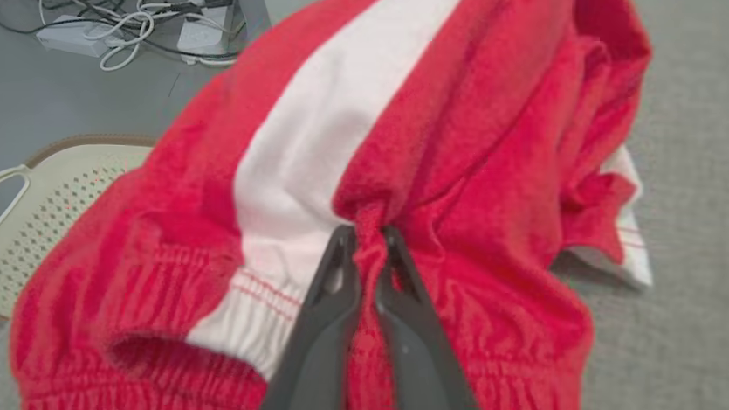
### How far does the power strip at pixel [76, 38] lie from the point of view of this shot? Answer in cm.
106.5 centimetres or so.

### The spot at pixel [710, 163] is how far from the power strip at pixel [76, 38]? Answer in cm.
~132.0 centimetres

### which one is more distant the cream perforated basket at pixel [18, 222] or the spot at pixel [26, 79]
The spot at pixel [26, 79], it's more distant.

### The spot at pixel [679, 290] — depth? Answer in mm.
Its depth is about 117 millimetres.

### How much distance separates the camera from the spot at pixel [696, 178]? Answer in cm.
Looks like 13.7 centimetres.

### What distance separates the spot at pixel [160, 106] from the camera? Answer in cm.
I'd say 89.3 centimetres.

